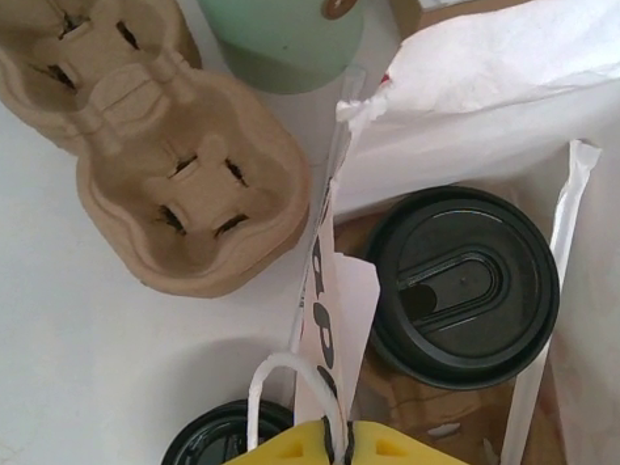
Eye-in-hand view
The spot at (11,313) is at a depth of 356 millimetres.
The spot at (205,341) has a depth from the camera of 344 millimetres.
Weighing the spot at (399,32) against the spot at (253,18) for camera distance, the nearer is the spot at (253,18).
The depth of the spot at (345,18) is 307 millimetres.
